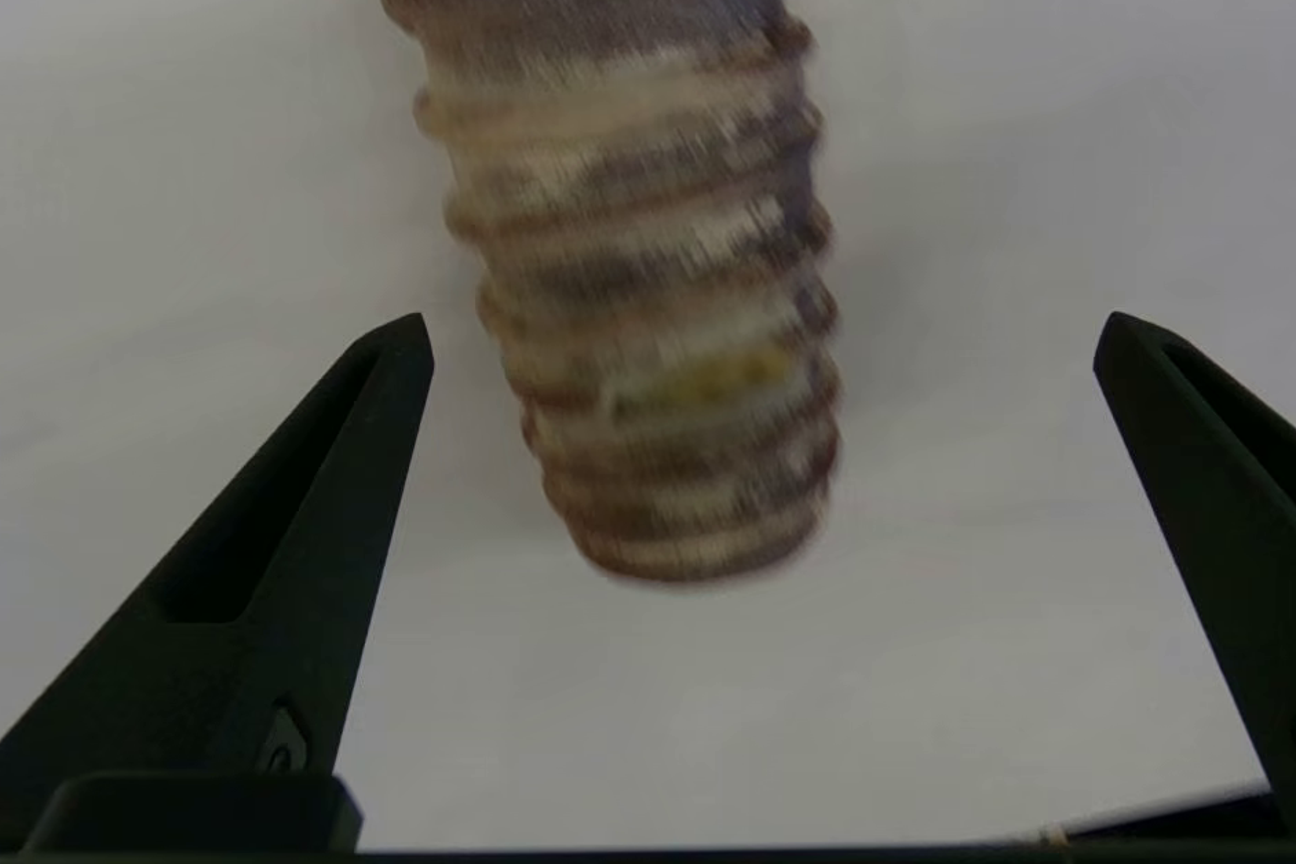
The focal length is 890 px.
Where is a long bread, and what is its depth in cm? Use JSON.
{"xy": [641, 244], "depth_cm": 14.4}
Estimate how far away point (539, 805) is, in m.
0.28
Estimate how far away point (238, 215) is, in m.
0.18
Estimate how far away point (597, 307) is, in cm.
15.1
